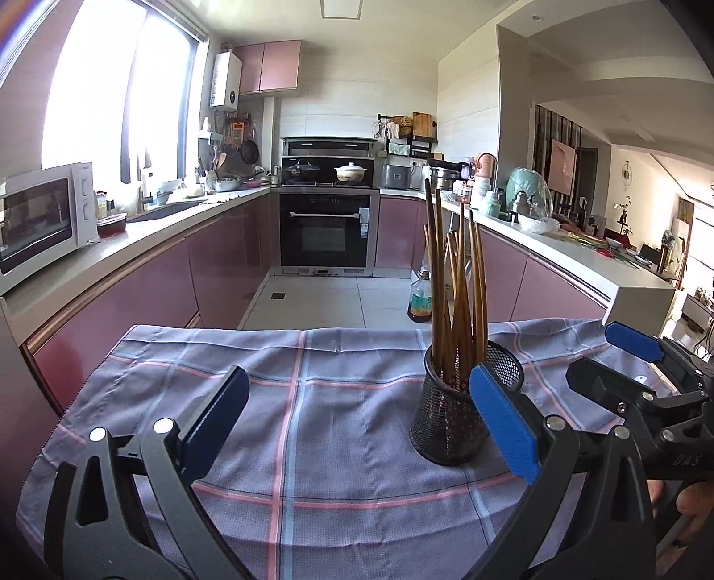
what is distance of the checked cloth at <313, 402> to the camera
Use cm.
27.6
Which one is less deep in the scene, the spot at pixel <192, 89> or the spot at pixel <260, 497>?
spot at pixel <260, 497>
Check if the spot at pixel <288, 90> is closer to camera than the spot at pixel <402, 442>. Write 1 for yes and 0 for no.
0
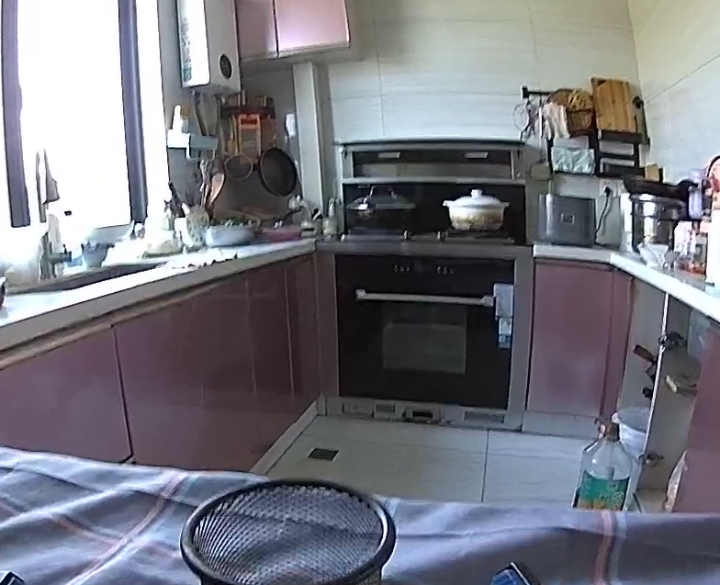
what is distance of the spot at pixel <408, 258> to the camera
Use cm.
232.0
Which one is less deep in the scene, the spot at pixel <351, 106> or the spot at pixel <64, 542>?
spot at pixel <64, 542>
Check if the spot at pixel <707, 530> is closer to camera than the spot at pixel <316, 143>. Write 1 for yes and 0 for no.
1
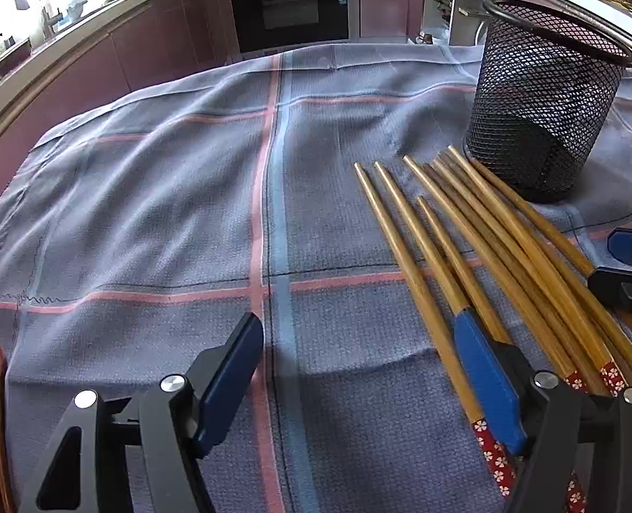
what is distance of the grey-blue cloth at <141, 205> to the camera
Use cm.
17.8
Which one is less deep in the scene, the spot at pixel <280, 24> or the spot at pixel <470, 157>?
spot at pixel <470, 157>
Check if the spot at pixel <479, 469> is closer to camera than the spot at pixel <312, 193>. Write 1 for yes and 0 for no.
1
